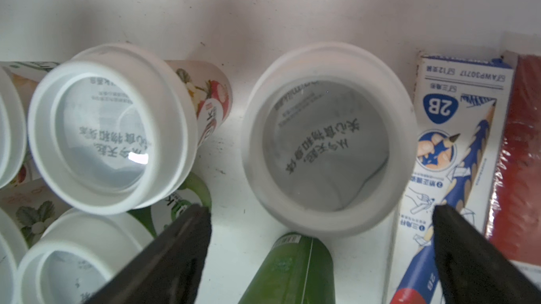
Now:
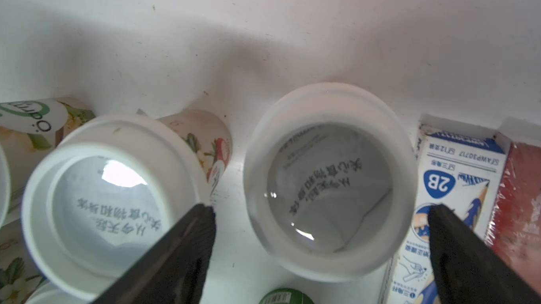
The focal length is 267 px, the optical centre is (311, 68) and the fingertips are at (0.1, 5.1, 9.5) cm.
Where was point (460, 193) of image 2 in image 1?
[464, 116]
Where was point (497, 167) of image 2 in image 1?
[504, 83]
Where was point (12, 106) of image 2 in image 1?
[30, 63]
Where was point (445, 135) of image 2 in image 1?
[443, 57]
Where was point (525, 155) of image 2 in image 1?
[536, 68]
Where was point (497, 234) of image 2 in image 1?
[510, 157]
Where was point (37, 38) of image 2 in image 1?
[52, 10]
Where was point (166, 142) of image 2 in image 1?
[150, 63]
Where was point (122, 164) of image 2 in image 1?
[111, 85]
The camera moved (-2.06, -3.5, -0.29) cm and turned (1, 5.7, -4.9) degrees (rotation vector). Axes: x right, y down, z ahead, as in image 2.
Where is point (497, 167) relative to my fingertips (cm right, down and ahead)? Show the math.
Same point in image 1: (504, 83)
Lens distortion: small, but non-square pixels can throw off triangulation
Depth ~ 15.5 cm
Right of the camera ~ 10.8 cm
Down from the camera ~ 5.4 cm
From the fingertips = (right, down, depth) - fingertips = (10.8, 5.4, 15.5) - (0.1, 5.1, 9.5) = (10.7, 0.3, 6.0) cm
Would closing now pinch that exact spot? no
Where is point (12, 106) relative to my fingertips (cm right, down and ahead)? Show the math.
Same point in image 1: (30, 63)
Lens distortion: small
Corrected for the turn = (30, 63) rotated by (-1, -5.7, 4.9) degrees = (-31, 39)
Shift in y = 39 - 106 = -67 px
Pixels from centre = 39 - 68 = -29 px
Depth = (focal length * move down - pixels from centre * move ahead) / shift = (267 * (-3.5) - (-29) * (-0.29)) / (-67) = (-934.5 - 8.41) / (-67) = -942.91 / (-67) = 14.1 cm
Right of the camera ~ -15.9 cm
Down from the camera ~ 1.9 cm
From the fingertips = (right, down, depth) - fingertips = (-15.9, 1.9, 14.1) - (0.1, 5.1, 9.5) = (-16.0, -3.2, 4.6) cm
Would closing now pinch that exact spot? no
